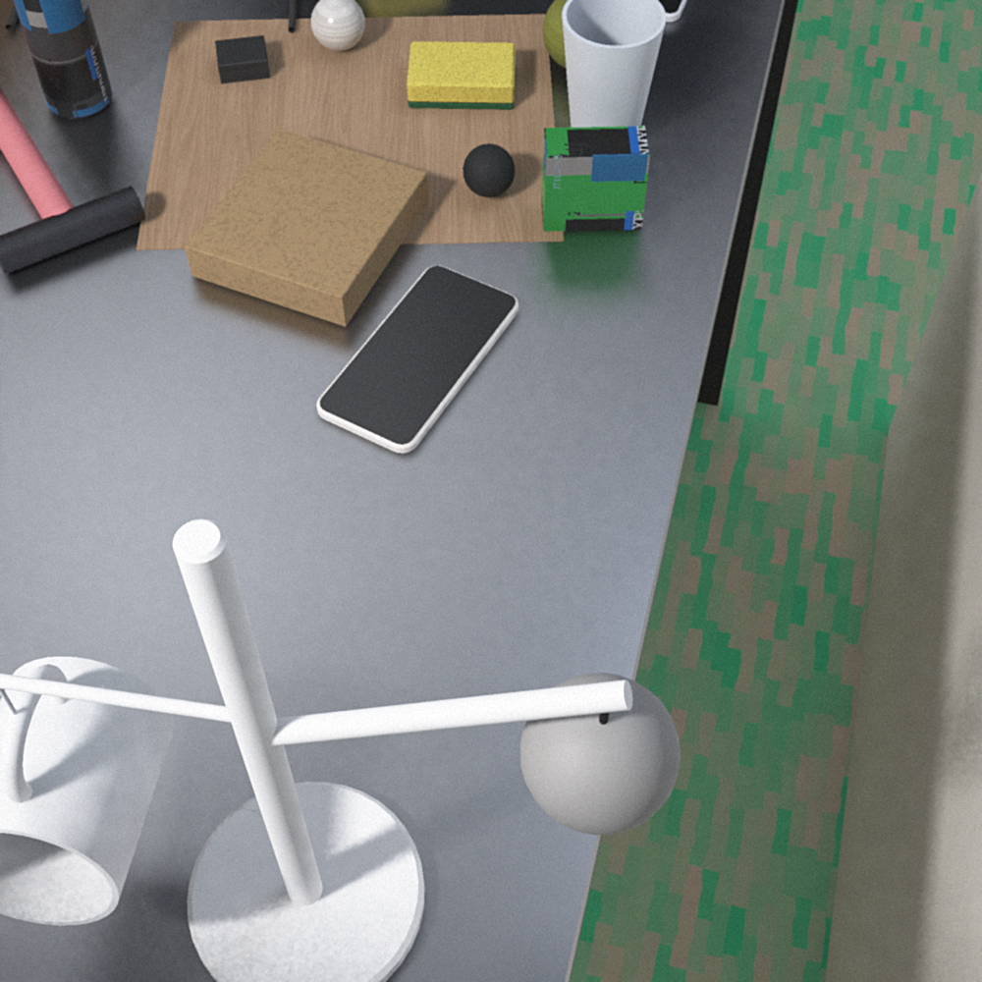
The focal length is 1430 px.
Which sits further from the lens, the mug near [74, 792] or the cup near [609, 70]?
cup
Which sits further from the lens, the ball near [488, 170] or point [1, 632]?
ball near [488, 170]
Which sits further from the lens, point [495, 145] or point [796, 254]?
point [796, 254]
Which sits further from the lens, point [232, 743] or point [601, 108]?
point [601, 108]
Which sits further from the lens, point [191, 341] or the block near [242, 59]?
block near [242, 59]
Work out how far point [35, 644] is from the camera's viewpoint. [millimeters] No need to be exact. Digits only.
865
